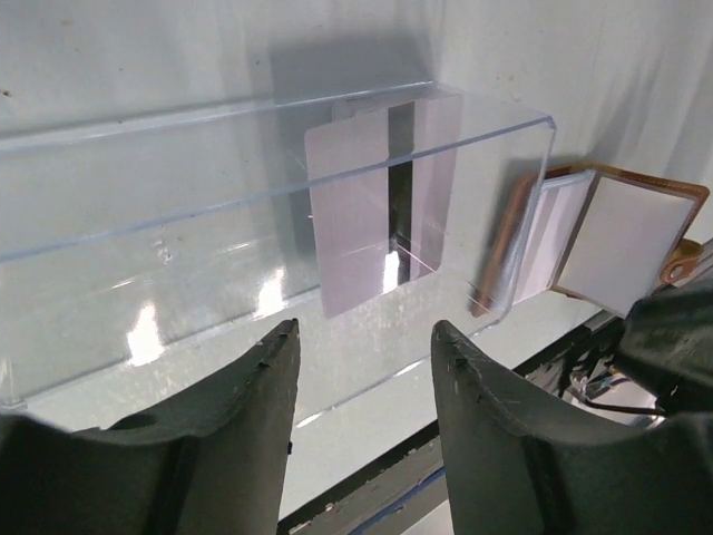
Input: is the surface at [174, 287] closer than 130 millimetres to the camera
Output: no
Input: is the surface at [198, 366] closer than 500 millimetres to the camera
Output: yes
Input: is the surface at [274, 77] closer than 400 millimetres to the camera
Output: yes
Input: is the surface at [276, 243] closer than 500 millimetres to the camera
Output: yes
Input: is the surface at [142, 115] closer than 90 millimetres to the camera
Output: no
